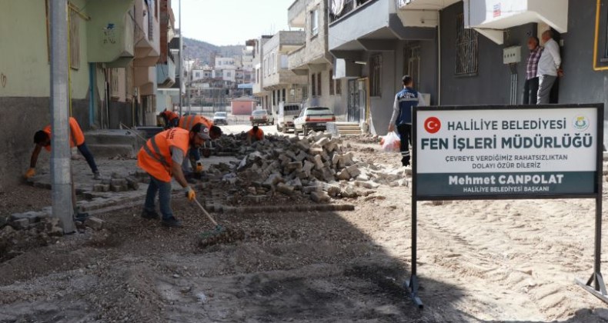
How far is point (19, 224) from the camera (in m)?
6.51
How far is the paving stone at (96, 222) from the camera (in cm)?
674.2
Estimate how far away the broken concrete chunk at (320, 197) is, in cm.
837.5
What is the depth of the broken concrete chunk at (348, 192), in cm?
890.6
